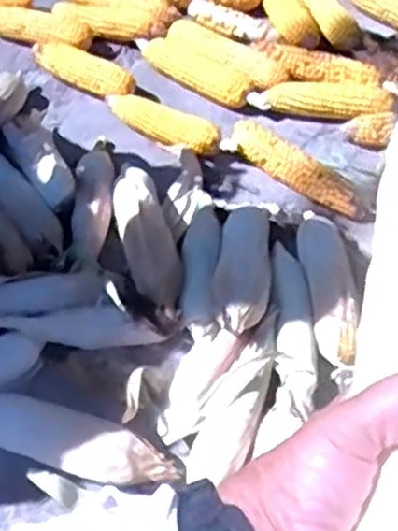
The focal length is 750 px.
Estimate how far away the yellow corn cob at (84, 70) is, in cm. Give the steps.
Edges: (33, 49), (134, 91)
Real span ≈ 17.0 cm
Apparent span = √((134 − 33)² + (91 − 49)²) = 109 px
Distance from the camera = focal length × real span ÷ apparent span = 750 × 17.0 ÷ 109 = 117.0 cm
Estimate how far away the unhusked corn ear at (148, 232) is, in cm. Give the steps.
Edges: (125, 163), (172, 320)
Real span ≈ 20.4 cm
Apparent span = √((172 − 125)² + (320 − 163)²) = 164 px
Distance from the camera = focal length × real span ÷ apparent span = 750 × 20.4 ÷ 164 = 93.3 cm
